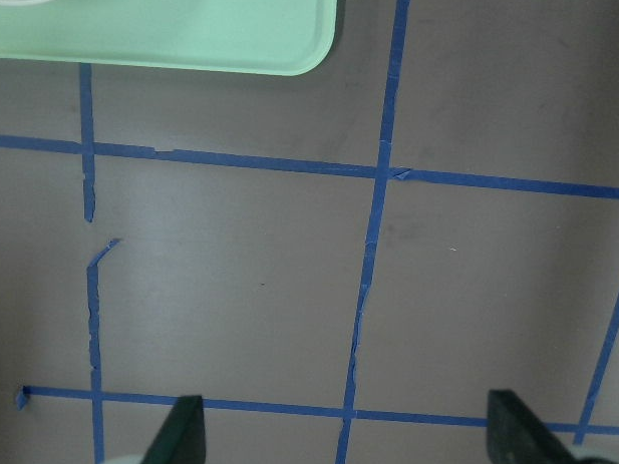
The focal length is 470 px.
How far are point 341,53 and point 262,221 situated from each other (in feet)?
0.49

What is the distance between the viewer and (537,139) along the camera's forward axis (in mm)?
385

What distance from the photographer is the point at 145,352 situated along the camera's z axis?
0.43 meters

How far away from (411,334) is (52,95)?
0.37 m

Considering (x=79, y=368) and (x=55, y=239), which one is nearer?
(x=55, y=239)

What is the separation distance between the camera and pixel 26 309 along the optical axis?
0.42 metres

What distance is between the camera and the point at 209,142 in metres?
0.38

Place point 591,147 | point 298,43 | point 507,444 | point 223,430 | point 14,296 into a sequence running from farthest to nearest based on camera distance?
point 223,430
point 14,296
point 591,147
point 298,43
point 507,444

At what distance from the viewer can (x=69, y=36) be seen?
1.166 ft

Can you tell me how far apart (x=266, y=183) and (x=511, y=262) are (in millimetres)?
227

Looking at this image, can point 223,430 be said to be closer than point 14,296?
No

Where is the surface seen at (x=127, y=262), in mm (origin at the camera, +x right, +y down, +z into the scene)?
(-160, 26, 408)

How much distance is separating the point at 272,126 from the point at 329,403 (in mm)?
268

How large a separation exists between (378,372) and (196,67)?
31.3 cm

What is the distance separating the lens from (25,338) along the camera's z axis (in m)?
0.43

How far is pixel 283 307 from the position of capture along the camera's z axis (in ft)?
1.39

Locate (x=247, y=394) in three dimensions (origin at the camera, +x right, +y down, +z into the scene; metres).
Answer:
(-0.060, 0.157, 0.448)

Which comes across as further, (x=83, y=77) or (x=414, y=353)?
(x=414, y=353)

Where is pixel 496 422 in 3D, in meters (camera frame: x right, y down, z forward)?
(0.056, 0.057, 0.139)

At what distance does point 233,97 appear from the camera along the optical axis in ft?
1.22

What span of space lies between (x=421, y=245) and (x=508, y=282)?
0.289ft

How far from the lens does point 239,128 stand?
14.89 inches

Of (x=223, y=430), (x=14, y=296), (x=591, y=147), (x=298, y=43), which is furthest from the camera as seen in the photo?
(x=223, y=430)
